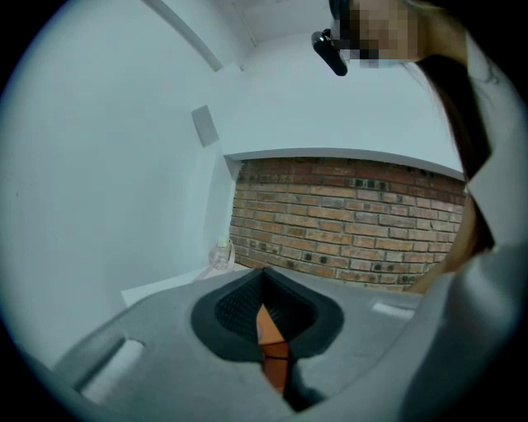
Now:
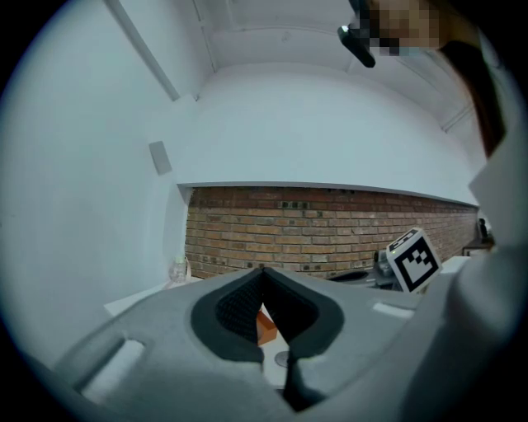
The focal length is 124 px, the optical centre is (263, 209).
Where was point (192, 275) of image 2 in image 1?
[236, 262]
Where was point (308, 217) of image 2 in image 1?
[387, 201]
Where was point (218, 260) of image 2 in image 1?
[268, 247]
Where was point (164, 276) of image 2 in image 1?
[204, 260]
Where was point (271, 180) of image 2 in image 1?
[346, 146]
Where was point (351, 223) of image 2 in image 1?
[430, 215]
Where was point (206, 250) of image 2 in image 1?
[255, 233]
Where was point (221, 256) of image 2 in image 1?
[273, 243]
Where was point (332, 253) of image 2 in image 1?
[409, 251]
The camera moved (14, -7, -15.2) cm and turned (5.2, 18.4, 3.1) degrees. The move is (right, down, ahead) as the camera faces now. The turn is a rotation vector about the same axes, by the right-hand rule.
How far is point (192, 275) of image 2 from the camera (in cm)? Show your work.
In image 1: (236, 262)
Lens distortion: too large to triangulate
Estimated depth: about 79.4 cm
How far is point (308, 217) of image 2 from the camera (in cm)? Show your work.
In image 1: (387, 201)
Lens distortion: too large to triangulate
Estimated depth: about 80.9 cm
